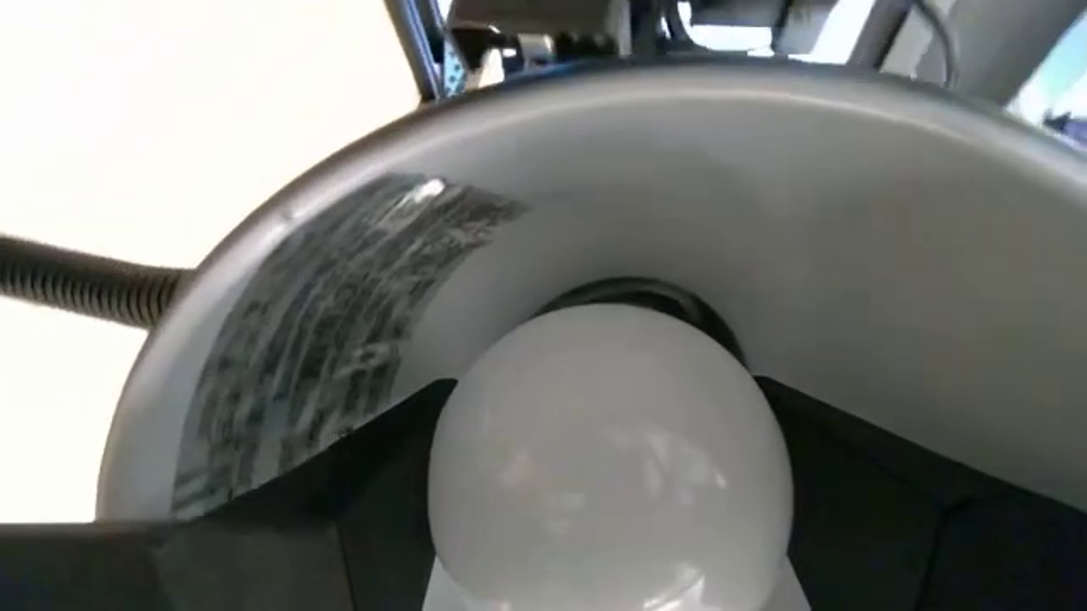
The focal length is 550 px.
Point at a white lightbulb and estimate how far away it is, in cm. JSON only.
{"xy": [613, 482], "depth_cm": 7.2}
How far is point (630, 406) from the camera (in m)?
0.074
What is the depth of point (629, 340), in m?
0.079
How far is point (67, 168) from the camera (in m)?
0.285
